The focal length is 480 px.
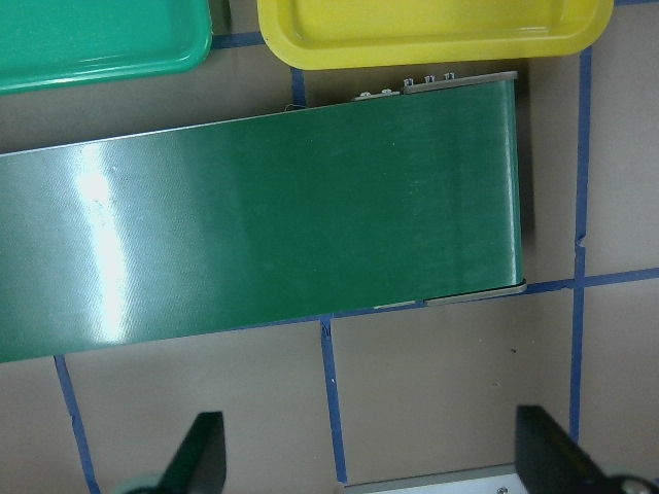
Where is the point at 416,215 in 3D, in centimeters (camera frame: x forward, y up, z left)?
(34.3, 2.1, -5.8)

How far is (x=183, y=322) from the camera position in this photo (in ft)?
1.161

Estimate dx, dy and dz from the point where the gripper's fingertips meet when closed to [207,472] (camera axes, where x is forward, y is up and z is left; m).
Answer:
(-0.035, 0.000, 0.044)

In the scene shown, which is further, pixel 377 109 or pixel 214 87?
pixel 214 87

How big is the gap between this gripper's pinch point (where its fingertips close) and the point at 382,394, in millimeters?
310

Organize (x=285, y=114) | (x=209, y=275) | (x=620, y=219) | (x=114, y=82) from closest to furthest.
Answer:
(x=285, y=114) < (x=209, y=275) < (x=114, y=82) < (x=620, y=219)

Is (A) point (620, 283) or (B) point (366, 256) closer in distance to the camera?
(B) point (366, 256)

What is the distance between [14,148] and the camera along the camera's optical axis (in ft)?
1.257

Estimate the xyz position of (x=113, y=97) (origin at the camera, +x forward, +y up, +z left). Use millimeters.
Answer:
(377, 116, 176)

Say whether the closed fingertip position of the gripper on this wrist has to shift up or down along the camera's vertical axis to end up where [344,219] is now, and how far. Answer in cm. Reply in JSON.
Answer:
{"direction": "up", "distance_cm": 7.8}

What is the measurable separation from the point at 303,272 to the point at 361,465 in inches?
9.56

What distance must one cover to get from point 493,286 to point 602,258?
147 mm

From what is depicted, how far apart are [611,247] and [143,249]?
0.397 meters

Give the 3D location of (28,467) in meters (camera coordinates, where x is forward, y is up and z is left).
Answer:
(0.456, -0.216, 0.296)

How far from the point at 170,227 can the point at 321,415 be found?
23.7 cm

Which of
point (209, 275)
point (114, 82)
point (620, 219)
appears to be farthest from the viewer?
point (620, 219)

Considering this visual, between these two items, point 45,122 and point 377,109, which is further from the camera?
point 45,122

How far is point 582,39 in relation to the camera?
1.174 ft

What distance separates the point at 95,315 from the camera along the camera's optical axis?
13.75 inches

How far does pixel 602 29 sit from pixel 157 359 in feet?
1.505

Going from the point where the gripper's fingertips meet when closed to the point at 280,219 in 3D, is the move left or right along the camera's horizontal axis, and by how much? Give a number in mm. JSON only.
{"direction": "left", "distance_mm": 50}

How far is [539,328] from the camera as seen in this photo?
447 mm

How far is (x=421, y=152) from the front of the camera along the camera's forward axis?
0.333 metres

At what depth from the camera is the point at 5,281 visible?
0.340 m

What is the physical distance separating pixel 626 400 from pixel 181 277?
1.454 feet

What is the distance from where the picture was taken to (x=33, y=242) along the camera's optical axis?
33.5 cm

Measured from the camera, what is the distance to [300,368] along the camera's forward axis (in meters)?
0.444
